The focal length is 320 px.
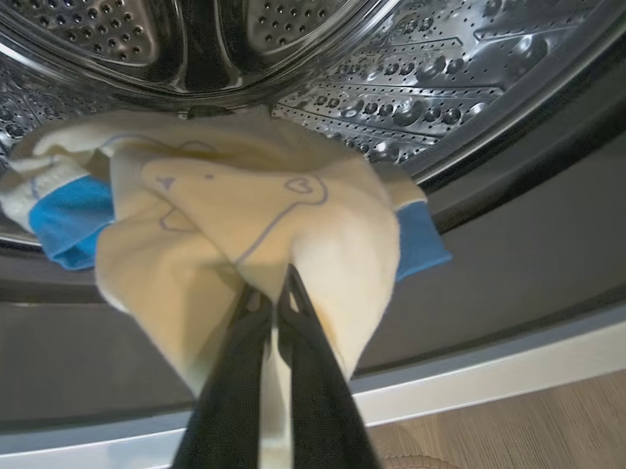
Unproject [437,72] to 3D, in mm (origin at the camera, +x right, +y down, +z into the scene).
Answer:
(98, -128, 258)

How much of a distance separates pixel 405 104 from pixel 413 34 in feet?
0.20

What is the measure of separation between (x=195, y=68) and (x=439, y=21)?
0.22m

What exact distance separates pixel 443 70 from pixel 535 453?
51.3cm

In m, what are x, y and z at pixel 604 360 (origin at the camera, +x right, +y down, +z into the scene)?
(0.138, 0.060, 0.160)

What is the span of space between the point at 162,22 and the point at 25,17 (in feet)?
0.38

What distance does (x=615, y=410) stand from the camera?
51.1cm

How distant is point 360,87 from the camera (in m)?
0.29

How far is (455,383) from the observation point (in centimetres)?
19.0

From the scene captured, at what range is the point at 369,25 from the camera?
28.6cm

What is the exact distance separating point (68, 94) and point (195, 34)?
12.9 cm

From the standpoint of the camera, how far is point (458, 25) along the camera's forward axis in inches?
9.65

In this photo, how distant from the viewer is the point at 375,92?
0.926 feet

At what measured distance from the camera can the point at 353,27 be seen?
0.952ft

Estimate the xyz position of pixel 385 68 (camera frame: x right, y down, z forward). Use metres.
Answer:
(0.063, -0.145, 0.281)

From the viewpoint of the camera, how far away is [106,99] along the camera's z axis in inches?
11.24

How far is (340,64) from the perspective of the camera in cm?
30.0
